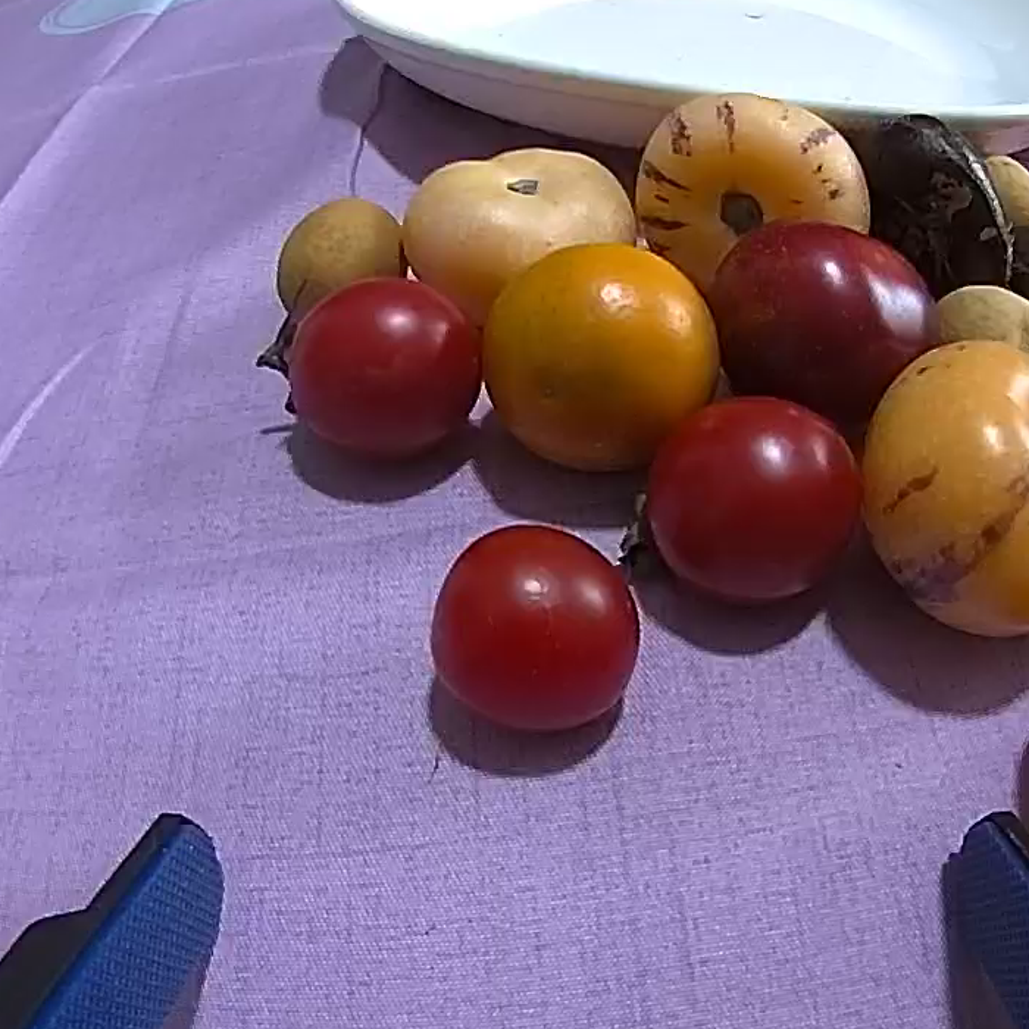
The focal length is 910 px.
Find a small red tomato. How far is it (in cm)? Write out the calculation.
Position in the image: (532, 624)
Edge pixels: (438, 596), (633, 661)
Apparent span = √((633 − 438)² + (661 − 596)²) = 206 px
Physical span ≈ 2.6 cm
Depth = focal length × physical span ÷ apparent span = 910 × 2.6 ÷ 206 = 11.5 cm
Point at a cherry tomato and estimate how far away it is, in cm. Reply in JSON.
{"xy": [385, 359], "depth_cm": 13.7}
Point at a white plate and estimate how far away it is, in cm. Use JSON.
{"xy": [566, 13], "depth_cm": 28.0}
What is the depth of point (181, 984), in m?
0.094
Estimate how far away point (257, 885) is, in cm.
11.2
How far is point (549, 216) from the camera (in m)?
0.159
